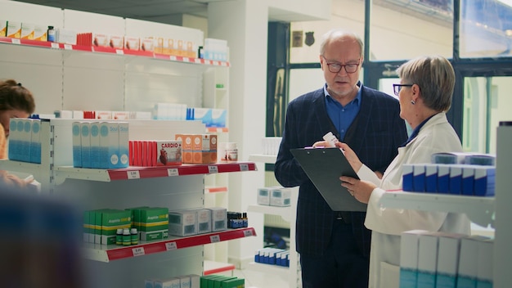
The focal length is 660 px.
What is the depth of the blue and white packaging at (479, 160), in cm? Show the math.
Edge pixels: (464, 159), (495, 160)
True size ≈ 11.0 cm
Size in the image = sqrt((495 - 464)^2 + (160 - 159)^2) = 31 px
Distance from the camera = focal length * true size / size in the image = 660 * 11.0 / 31 = 234.2 cm
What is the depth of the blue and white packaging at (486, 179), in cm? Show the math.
Edge pixels: (484, 166), (484, 196)
True size ≈ 9.9 cm
Size in the image = 196 - 166 = 30 px
Distance from the camera = focal length * true size / size in the image = 660 * 9.9 / 30 = 217.8 cm
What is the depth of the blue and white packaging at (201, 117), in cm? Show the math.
Edge pixels: (206, 108), (206, 126)
True size ≈ 21.0 cm
Size in the image = 126 - 108 = 18 px
Distance from the camera = focal length * true size / size in the image = 660 * 21.0 / 18 = 770.0 cm
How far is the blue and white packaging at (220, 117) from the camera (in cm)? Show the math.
Edge pixels: (218, 108), (218, 127)
True size ≈ 21.3 cm
Size in the image = 127 - 108 = 19 px
Distance from the camera = focal length * true size / size in the image = 660 * 21.3 / 19 = 739.9 cm
